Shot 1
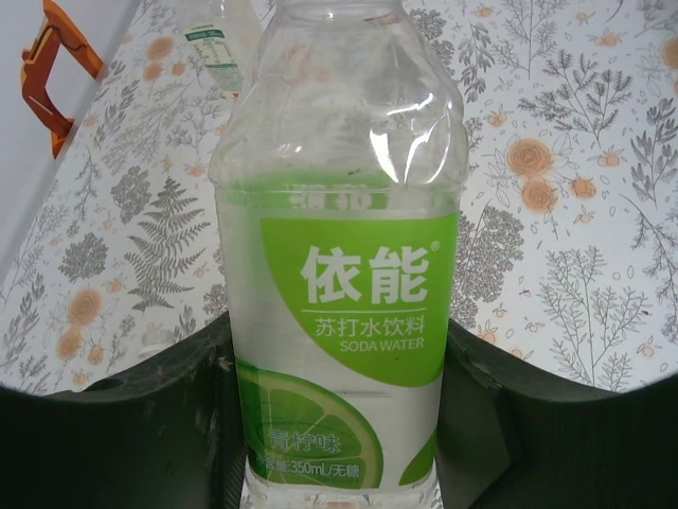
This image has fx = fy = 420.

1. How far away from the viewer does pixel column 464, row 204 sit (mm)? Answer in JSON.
{"value_mm": 393}
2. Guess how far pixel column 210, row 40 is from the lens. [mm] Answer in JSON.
{"value_mm": 389}
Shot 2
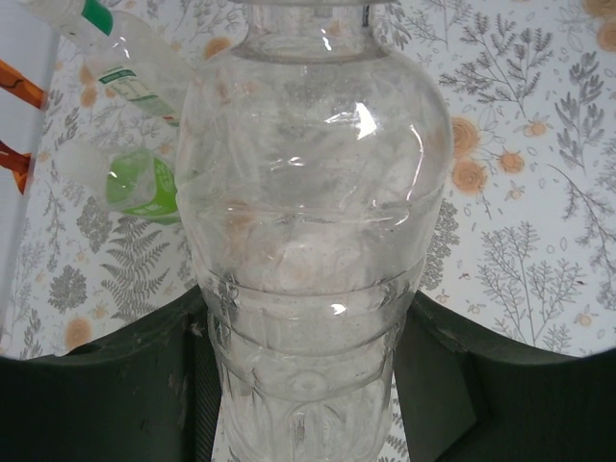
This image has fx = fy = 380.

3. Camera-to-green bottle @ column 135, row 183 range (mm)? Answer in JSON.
{"value_mm": 327}
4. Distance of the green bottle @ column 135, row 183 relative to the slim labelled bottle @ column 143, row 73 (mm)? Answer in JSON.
{"value_mm": 111}
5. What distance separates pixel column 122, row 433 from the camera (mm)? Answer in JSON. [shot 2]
{"value_mm": 68}
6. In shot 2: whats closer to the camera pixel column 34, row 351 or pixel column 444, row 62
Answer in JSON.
{"value": "pixel column 444, row 62"}
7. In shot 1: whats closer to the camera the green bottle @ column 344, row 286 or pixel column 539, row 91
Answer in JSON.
{"value": "green bottle @ column 344, row 286"}
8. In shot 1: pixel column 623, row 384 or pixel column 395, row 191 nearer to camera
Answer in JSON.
{"value": "pixel column 395, row 191"}
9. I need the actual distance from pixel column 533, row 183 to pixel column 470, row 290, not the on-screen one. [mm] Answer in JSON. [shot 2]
{"value_mm": 111}
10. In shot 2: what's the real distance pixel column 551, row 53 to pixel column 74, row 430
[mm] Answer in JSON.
{"value_mm": 441}
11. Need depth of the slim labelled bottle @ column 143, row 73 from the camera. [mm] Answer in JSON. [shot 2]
{"value_mm": 354}
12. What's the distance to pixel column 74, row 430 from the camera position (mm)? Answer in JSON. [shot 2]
{"value_mm": 57}
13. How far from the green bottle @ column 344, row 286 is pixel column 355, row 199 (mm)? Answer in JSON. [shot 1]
{"value_mm": 18}
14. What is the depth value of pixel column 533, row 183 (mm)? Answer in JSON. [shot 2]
{"value_mm": 335}
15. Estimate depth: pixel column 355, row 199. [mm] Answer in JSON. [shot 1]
{"value_mm": 81}
